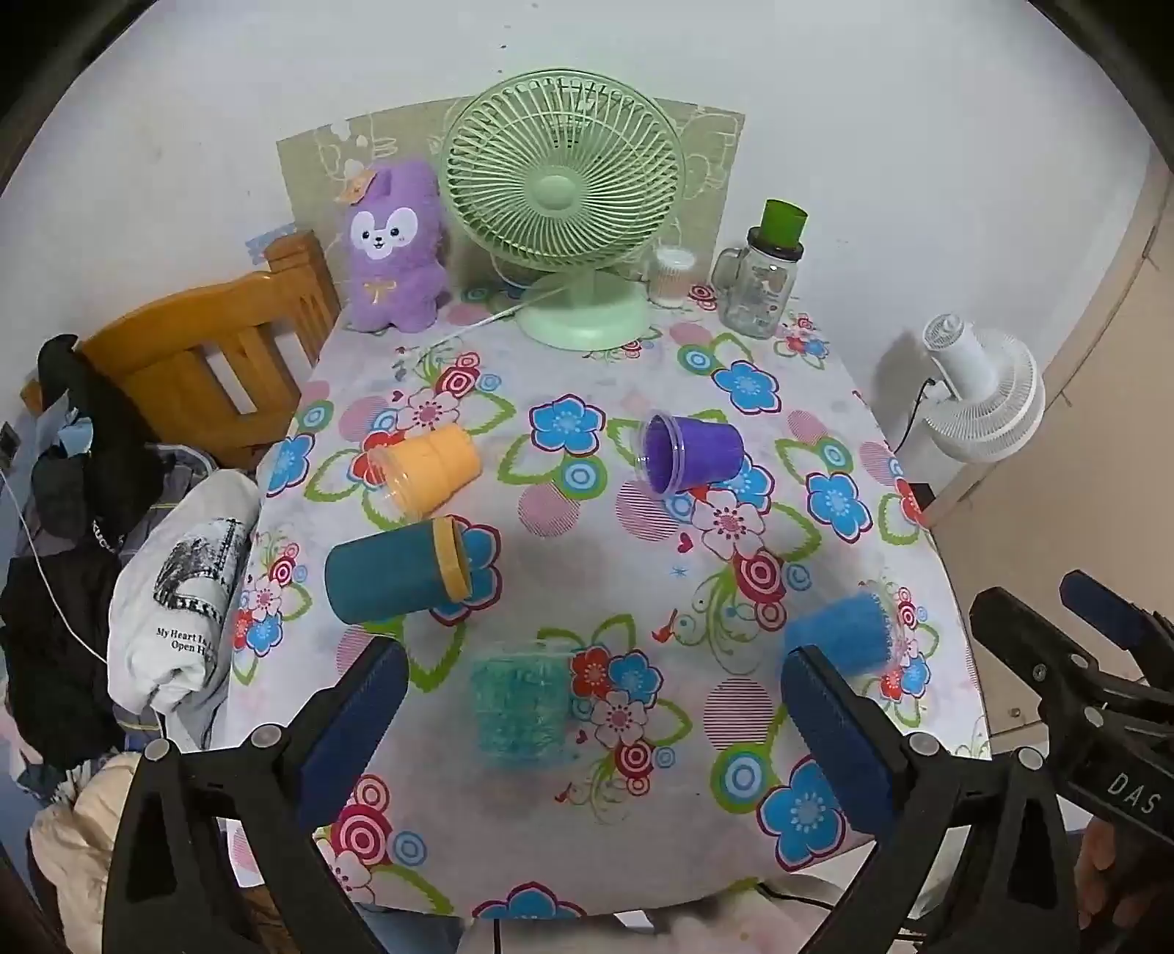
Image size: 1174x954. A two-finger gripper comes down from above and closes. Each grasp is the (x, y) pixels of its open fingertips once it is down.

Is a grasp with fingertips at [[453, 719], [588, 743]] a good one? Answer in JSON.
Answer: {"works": true}

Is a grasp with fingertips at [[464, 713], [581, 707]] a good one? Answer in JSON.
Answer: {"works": true}

